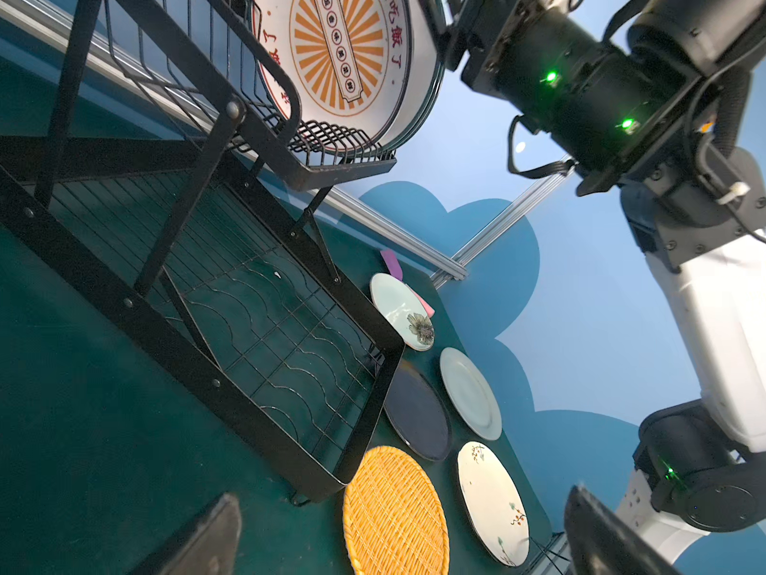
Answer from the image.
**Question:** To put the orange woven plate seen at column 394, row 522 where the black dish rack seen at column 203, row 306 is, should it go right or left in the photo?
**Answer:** Left.

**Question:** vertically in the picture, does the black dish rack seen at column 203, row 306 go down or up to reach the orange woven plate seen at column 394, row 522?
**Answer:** Down.

